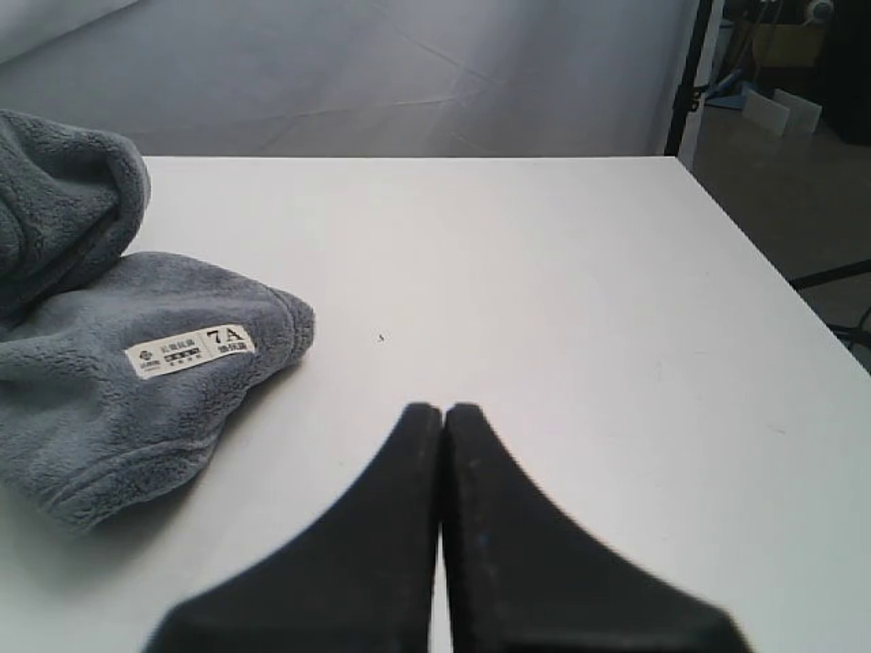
Relative to the gripper, is the towel located at x=123, y=380 on the left? Reply YES or NO. YES
Report the distance the towel located at x=123, y=380 lies ahead of the fingertips along the gripper's heading. Use cm. Just the number. 16.4
